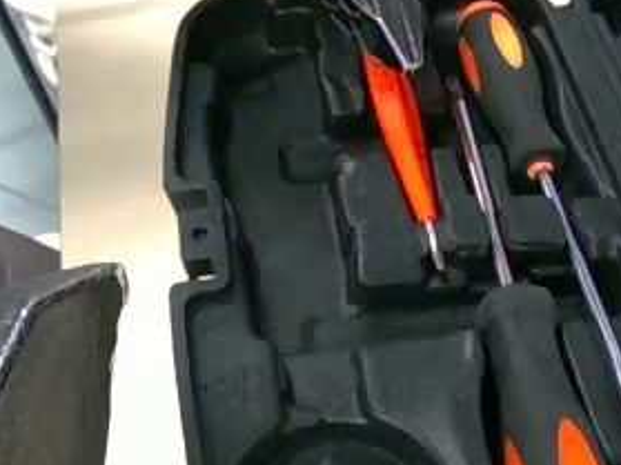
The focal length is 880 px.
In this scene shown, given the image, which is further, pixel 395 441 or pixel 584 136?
pixel 584 136

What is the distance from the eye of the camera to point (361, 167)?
0.908 feet

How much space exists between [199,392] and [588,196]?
5.30 inches

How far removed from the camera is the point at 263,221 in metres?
0.278

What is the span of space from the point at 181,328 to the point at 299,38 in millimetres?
139

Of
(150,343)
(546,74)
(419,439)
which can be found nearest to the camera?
(419,439)

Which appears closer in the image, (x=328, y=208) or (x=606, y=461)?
(x=606, y=461)

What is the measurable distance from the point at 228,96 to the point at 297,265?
0.242 ft

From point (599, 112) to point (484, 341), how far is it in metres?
0.094

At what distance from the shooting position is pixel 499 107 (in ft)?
0.949

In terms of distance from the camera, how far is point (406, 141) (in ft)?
0.918

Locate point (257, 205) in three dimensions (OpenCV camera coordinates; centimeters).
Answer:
(-1.7, -0.9, 28.2)

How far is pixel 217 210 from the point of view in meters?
0.254

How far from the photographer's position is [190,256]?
0.806ft

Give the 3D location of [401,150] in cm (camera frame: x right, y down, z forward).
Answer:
(2.9, -2.6, 27.8)

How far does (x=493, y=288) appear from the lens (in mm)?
253

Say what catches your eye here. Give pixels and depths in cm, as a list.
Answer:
- slim red screwdriver (401, 139): 28.0 cm

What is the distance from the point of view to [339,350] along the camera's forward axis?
0.821 feet
